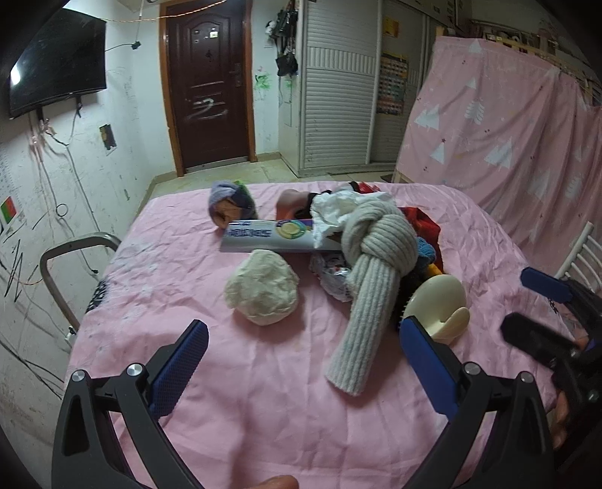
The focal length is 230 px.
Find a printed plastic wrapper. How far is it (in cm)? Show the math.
Position in the image: (331, 267)
Edge pixels: (329, 253), (331, 295)
Size in the image = √((331 - 329)² + (295 - 253)²) = 42 px
True size ≈ 3.5 cm
Depth = focal length × true size / size in the image = 230 × 3.5 / 42 = 19.2 cm
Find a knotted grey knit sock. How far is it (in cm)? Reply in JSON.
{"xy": [379, 245], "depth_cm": 15.0}
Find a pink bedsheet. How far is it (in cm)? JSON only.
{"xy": [258, 411], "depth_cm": 11.6}
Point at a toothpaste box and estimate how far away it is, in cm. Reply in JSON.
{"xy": [289, 235], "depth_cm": 19.2}
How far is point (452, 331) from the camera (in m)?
0.129
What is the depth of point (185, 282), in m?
0.197
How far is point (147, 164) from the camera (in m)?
1.882
